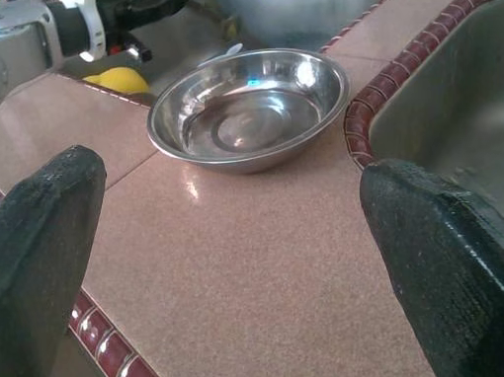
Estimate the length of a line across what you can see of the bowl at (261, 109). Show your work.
Real size ~ 14.0 cm
Opposite edges: (148, 133), (348, 91)
Size in pixels = sqrt((348 - 148)**2 + (133 - 91)**2) = 204 px
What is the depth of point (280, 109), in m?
0.311
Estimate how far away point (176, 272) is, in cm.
21.9
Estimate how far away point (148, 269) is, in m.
0.227
